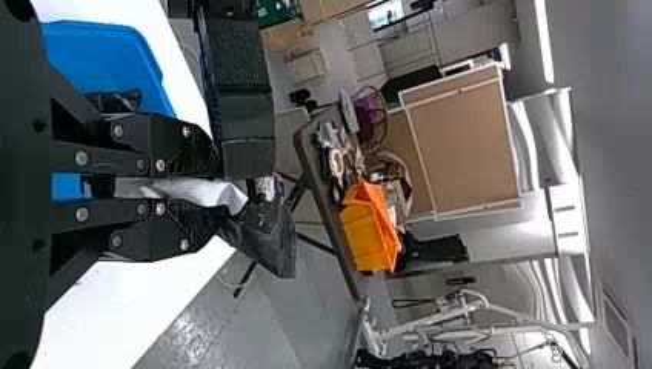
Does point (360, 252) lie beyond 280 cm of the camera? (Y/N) N
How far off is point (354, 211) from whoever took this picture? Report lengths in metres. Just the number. 1.354
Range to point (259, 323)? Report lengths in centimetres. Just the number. 192.9
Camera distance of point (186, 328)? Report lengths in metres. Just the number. 1.462
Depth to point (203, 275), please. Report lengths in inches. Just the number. 23.6
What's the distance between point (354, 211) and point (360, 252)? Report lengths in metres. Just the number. 0.172
